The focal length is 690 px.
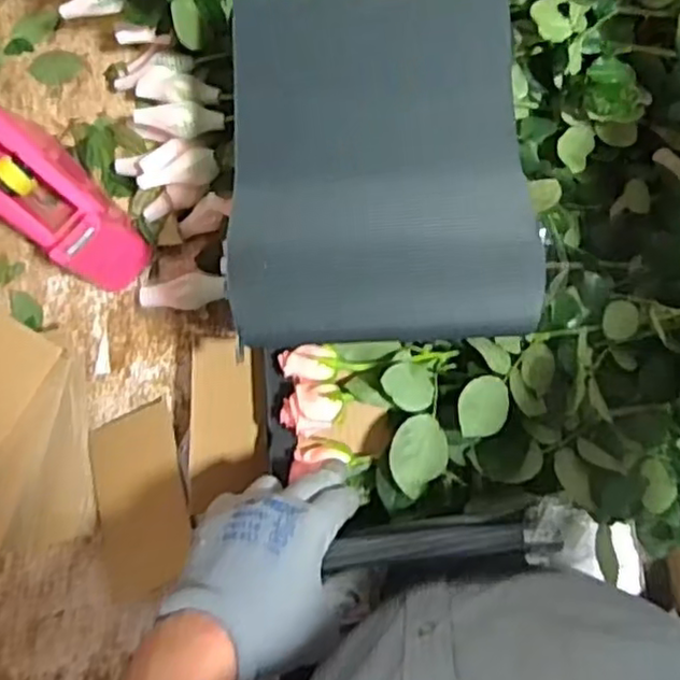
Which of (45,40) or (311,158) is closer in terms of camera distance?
(311,158)

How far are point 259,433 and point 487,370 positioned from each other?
218 mm

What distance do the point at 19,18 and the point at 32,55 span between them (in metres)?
0.048

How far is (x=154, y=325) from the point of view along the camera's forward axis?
672 millimetres

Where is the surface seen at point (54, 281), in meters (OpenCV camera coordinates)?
(-0.269, -0.065, 0.674)

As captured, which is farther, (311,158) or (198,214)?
(198,214)

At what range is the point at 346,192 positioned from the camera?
478 millimetres

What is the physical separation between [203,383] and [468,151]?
0.299 m

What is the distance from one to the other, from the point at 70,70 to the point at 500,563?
0.598 metres

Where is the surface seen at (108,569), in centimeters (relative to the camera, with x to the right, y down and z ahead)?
(-19.3, 17.8, 66.0)

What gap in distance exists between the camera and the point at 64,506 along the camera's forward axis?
62.1 centimetres

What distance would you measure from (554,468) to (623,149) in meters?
0.277

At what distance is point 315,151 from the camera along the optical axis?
481 millimetres

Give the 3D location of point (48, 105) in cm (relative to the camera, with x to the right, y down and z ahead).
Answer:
(-29.6, -24.3, 68.0)

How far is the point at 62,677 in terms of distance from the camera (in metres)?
0.654

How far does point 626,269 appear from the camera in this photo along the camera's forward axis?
1.986 ft

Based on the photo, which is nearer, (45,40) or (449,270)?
(449,270)

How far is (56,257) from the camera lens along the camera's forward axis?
577mm

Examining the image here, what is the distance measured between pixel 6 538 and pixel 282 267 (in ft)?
0.954

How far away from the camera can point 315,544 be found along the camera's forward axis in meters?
0.467

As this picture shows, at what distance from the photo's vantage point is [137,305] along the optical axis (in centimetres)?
67.5
